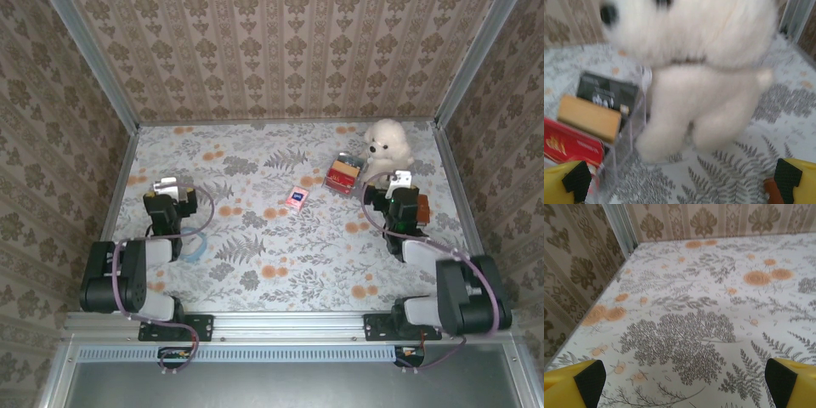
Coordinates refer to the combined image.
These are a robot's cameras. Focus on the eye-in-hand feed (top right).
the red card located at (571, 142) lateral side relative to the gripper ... left
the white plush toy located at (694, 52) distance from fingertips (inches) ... 3
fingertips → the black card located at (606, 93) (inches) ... 6
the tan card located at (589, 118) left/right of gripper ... left
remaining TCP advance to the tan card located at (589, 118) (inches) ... 4
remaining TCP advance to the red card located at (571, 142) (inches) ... 3
